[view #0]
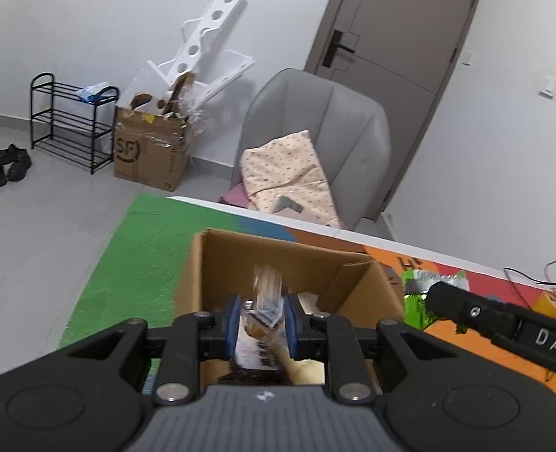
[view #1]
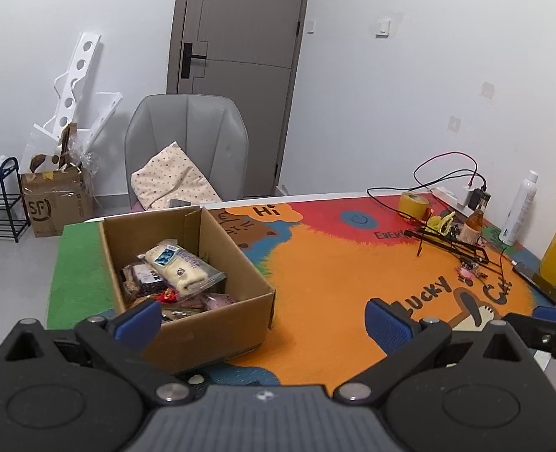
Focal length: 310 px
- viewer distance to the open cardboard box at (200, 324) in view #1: 0.3 m
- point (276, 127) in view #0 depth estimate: 0.9 m
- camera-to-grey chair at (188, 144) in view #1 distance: 1.2 m
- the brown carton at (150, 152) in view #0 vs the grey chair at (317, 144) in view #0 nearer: the grey chair
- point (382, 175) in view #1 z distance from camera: 1.4 m
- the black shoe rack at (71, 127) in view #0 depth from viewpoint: 1.7 m
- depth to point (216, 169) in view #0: 1.9 m
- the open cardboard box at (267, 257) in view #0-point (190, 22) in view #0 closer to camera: the open cardboard box at (267, 257) in view #0
